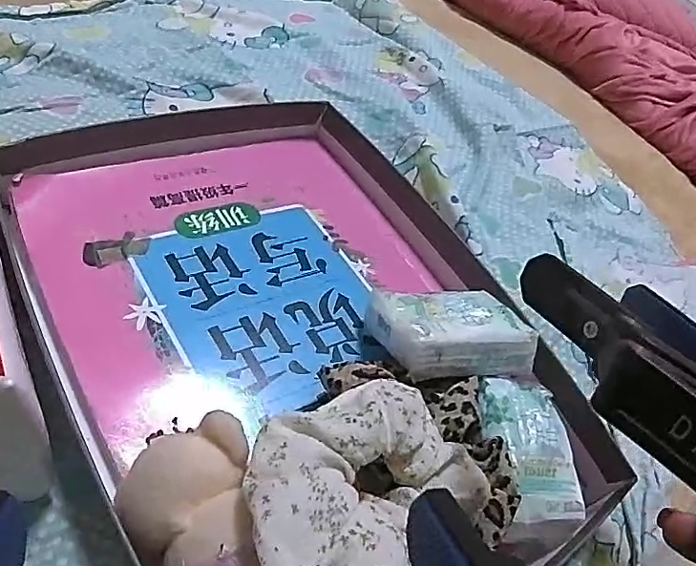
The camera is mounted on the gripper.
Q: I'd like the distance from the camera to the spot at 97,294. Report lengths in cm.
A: Close to 25.6 cm.
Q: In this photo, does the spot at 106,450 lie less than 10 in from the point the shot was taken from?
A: yes
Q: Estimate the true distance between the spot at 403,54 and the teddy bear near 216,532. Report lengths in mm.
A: Approximately 487 mm.
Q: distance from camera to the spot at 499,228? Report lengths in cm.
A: It's roughly 41.2 cm from the lens.
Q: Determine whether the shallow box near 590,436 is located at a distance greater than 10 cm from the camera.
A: yes
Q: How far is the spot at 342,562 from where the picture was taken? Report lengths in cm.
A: Close to 14.5 cm.
